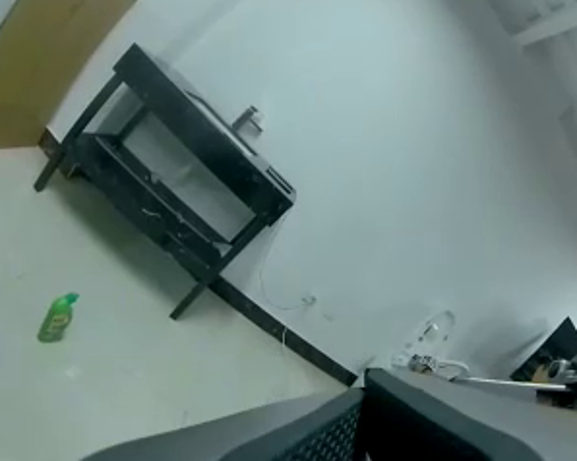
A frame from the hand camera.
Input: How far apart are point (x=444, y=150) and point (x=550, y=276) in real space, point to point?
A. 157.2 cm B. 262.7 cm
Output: A
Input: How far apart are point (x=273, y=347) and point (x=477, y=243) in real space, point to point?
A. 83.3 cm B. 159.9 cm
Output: B
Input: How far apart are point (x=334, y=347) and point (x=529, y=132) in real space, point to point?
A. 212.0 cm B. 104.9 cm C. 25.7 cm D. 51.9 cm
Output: A
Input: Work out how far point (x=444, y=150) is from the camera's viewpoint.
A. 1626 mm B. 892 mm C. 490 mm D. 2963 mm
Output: A
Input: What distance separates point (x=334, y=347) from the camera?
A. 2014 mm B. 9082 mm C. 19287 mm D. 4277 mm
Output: A
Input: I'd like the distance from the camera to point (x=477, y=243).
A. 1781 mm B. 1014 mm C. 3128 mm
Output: A
